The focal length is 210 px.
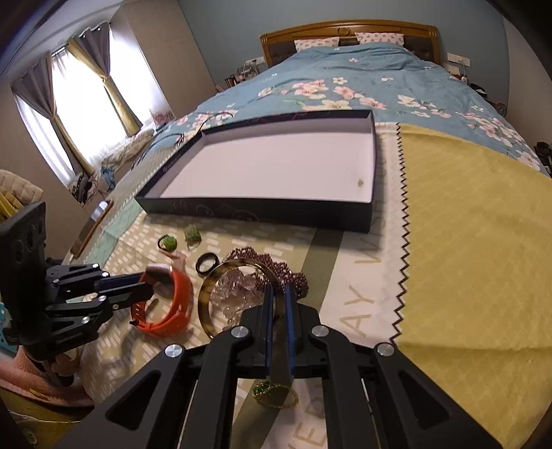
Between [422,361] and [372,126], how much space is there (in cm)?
23.6

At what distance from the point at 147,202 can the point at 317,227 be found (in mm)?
218

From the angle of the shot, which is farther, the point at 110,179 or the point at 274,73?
the point at 110,179

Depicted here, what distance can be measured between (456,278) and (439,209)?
0.219 feet

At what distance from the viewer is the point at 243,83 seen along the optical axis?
1229 mm

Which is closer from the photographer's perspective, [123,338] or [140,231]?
[123,338]

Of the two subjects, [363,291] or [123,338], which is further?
[123,338]

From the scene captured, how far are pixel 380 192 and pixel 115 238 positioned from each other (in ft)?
1.175

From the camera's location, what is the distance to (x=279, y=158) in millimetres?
247

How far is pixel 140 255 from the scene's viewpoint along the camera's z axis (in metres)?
0.214

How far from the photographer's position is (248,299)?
0.478ft

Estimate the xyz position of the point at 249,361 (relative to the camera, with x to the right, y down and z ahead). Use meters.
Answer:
(-0.010, 0.043, 0.066)

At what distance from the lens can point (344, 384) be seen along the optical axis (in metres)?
0.049

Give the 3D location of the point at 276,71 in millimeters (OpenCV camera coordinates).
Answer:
(-3, -1247, 1212)

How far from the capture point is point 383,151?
21.0 centimetres

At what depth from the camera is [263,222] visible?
0.622 ft

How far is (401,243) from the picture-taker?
139 millimetres

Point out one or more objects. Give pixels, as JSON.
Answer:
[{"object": "purple bead bracelet", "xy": [286, 269]}, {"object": "tortoiseshell bangle", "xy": [207, 294]}, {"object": "jewelry", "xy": [267, 262]}, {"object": "green-stone gold ring", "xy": [273, 394]}, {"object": "yellow cloth", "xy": [466, 242]}]
